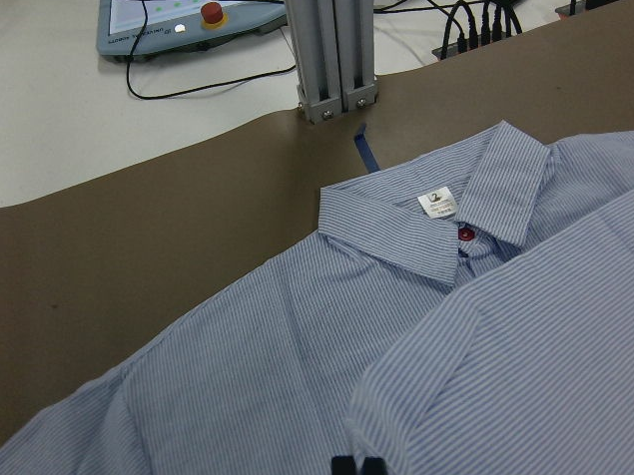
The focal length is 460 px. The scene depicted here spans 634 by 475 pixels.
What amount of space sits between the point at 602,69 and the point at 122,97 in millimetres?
570

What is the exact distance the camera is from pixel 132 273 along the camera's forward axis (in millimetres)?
365

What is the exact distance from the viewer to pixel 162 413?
1.008 feet

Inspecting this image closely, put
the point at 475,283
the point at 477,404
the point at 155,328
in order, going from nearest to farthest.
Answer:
the point at 477,404 < the point at 475,283 < the point at 155,328

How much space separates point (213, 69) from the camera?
2.095ft

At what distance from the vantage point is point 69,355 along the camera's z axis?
337mm

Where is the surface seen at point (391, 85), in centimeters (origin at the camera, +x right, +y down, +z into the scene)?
(7.0, -14.3, 43.1)

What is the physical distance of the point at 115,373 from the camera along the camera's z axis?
32.2 cm

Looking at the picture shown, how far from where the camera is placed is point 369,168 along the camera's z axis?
0.390 meters

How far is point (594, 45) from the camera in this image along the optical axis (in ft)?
1.415

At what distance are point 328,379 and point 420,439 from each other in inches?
3.44

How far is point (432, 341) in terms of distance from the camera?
0.252m

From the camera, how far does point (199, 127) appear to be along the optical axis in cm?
58.7

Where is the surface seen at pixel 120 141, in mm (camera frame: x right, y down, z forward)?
(-251, -123, 590)

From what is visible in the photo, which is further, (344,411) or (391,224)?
(391,224)

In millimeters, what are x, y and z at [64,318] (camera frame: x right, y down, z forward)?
(-192, 62, 352)

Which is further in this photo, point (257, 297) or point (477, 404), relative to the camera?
point (257, 297)

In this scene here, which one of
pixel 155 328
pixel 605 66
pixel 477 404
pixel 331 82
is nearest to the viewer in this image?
pixel 477 404

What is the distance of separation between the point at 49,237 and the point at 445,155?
34.1 cm

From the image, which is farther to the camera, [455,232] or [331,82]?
[331,82]

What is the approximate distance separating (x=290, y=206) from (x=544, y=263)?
0.193 meters

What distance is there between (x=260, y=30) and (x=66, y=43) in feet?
1.020

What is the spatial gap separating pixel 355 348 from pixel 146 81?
51.4cm
